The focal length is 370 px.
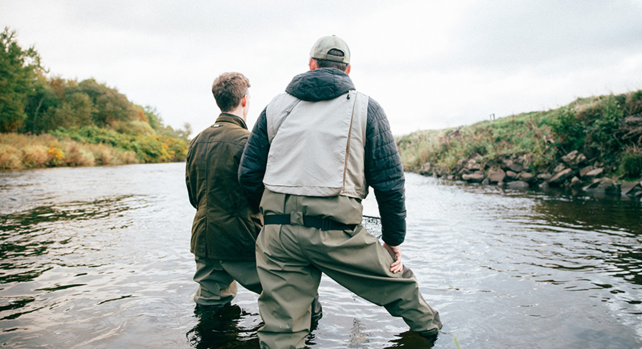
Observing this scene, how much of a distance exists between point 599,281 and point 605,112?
11.5m

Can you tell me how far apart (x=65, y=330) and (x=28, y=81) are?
48522 mm

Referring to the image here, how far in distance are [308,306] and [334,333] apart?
0.91 metres

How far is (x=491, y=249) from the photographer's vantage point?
5.67m

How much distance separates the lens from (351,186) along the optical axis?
87.0 inches

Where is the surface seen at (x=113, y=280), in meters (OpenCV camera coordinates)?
(-2.41, 1.23, 4.30)

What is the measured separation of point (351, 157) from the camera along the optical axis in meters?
2.20

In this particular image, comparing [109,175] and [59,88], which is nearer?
[109,175]

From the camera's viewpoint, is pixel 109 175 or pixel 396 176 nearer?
pixel 396 176

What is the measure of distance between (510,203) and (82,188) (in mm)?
15120

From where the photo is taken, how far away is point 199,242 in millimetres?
3078

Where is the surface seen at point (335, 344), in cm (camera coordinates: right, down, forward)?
(11, 130, 283)

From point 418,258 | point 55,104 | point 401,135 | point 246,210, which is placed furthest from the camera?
point 55,104

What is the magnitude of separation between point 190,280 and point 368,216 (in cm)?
252

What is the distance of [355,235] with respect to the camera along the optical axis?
7.26 ft

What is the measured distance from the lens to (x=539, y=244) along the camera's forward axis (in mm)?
5859

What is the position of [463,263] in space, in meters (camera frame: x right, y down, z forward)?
(1.93, 1.20, 5.04)

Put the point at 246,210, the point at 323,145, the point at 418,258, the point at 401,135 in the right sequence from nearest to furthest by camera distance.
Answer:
the point at 323,145 < the point at 246,210 < the point at 418,258 < the point at 401,135

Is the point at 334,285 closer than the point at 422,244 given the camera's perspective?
Yes

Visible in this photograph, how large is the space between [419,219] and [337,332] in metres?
5.77

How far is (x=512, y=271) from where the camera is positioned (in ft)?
15.1

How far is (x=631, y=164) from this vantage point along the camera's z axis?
11.1 m

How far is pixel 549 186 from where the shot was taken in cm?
1364
